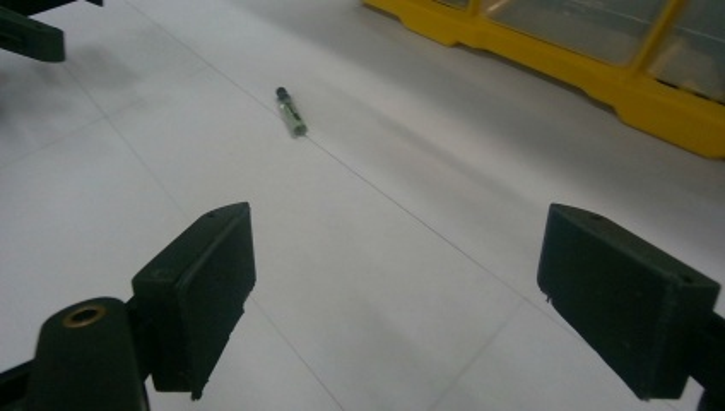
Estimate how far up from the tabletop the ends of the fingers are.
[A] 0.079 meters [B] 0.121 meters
[A] 0.079 meters
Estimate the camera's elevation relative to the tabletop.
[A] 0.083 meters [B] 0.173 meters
[B] 0.173 meters
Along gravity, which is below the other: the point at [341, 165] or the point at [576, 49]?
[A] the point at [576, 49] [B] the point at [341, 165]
[B] the point at [341, 165]
